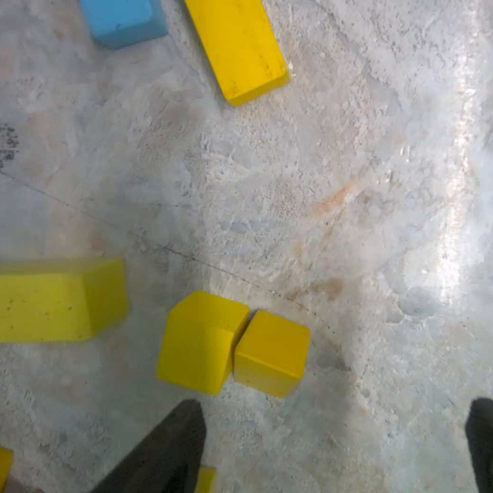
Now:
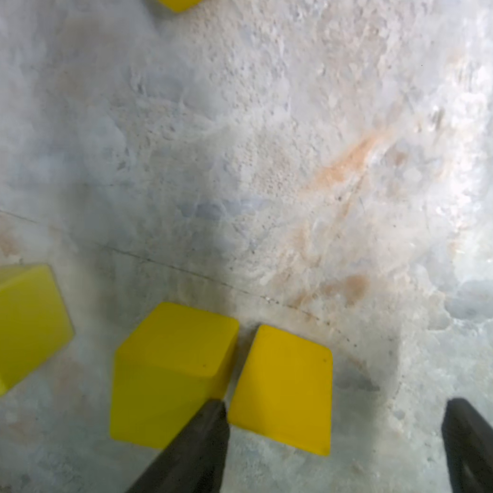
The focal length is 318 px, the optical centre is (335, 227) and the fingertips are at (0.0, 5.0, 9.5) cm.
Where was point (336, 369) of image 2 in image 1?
[318, 350]
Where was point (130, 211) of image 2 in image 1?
[186, 224]
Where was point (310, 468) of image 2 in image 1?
[294, 439]
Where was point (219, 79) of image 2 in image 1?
[255, 145]
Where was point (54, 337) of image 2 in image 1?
[118, 312]
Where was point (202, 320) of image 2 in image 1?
[226, 303]
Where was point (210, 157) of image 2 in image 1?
[244, 191]
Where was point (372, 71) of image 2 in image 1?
[350, 145]
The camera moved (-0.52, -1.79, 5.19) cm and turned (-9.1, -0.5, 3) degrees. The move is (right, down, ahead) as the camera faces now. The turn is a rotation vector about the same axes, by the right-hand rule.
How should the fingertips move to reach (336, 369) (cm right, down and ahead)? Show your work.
Match in image 1: (318, 350)
Lens distortion: small
Corrected for the turn = (318, 350) rotated by (9.1, 0.5, -3) degrees = (326, 295)
Parallax in y = 295 - 369 = -74 px
Pixels from centre = 295 - 227 = 68 px
Depth = (focal length * move down - pixels from centre * move ahead) / parallax = (318 * (-1.79) - 68 * 5.19) / (-74) = (-569.22 - 352.92) / (-74) = -922.14 / (-74) = 12.5 cm
Right of the camera ~ 0.0 cm
Down from the camera ~ 5.2 cm
From the fingertips = (right, down, depth) - fingertips = (0.0, 5.2, 12.5) - (0.0, 5.0, 9.5) = (0.0, 0.2, 3.0) cm
Would the fingertips close on that exact spot? no
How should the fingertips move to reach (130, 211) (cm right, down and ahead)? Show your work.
Match in image 1: (186, 224)
Lens distortion: small
Corrected for the turn = (186, 224) rotated by (9.1, 0.5, -3) degrees = (186, 181)
Parallax in x = 186 - 130 = 56 px
Pixels from centre = 186 - 335 = -149 px
Depth = (focal length * move right - pixels from centre * move ahead) / parallax = (318 * (-0.52) - (-149) * 5.19) / 56 = (-165.36 - (-773.31)) / 56 = 607.95 / 56 = 10.9 cm
Right of the camera = (x - centre x) * depth / focal length = (130 - 335) * 10.9 / 318 = -7.0 cm
Down from the camera = (y - centre y) * depth / focal length = (211 - 227) * 10.9 / 318 = -0.5 cm
From the fingertips = (right, down, depth) - fingertips = (-7.0, -0.5, 10.9) - (0.0, 5.0, 9.5) = (-7.0, -5.5, 1.4) cm
Would the fingertips close on that exact spot? no
